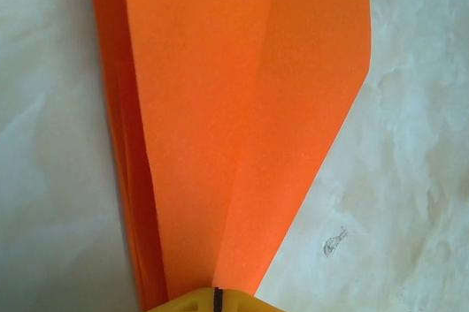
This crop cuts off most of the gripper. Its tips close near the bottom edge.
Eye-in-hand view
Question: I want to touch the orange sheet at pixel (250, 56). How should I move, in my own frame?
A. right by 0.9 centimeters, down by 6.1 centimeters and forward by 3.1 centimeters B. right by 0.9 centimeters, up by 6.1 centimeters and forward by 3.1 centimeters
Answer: B. right by 0.9 centimeters, up by 6.1 centimeters and forward by 3.1 centimeters

